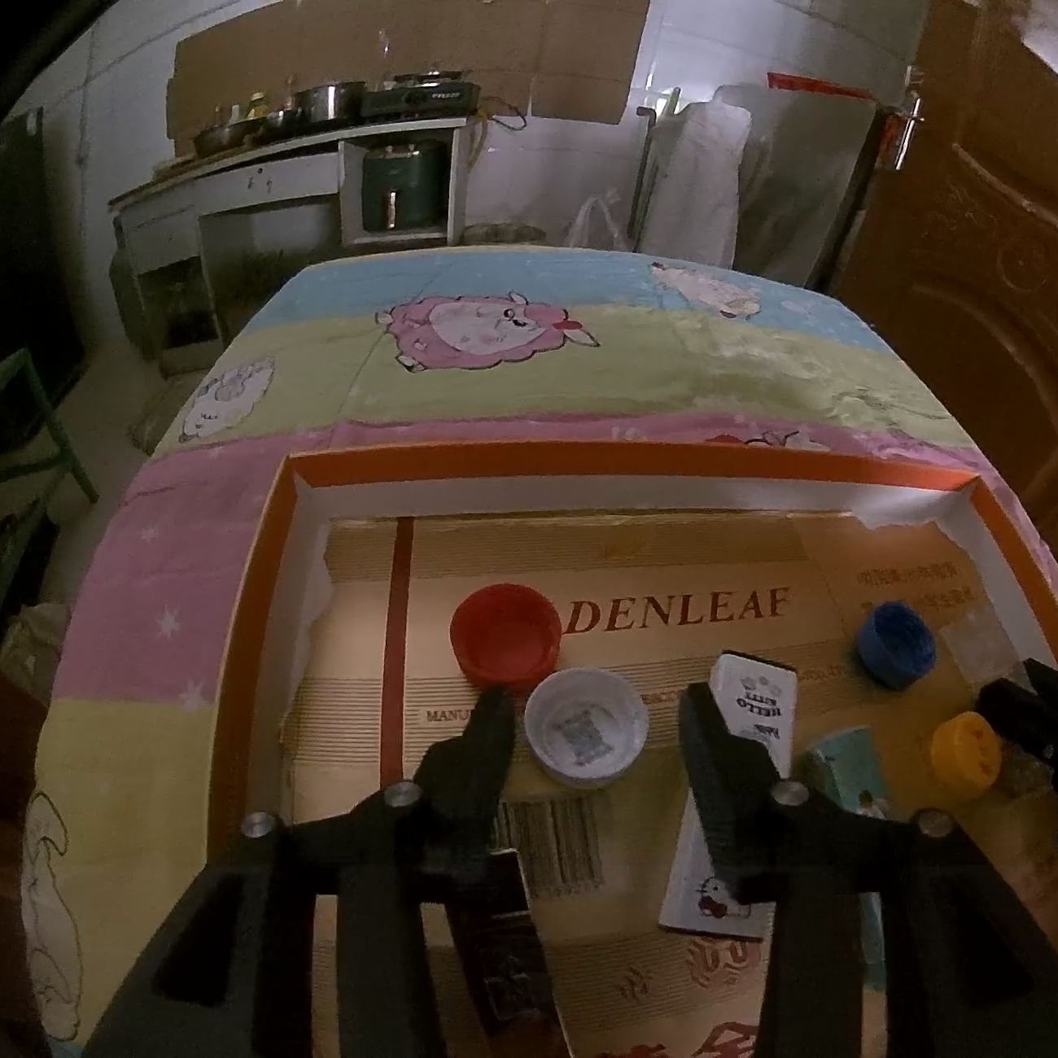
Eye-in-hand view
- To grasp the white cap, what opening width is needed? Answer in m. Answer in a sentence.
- It's about 0.030 meters across.
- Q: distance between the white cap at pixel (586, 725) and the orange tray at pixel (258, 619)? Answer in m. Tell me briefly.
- Just about 0.092 meters.
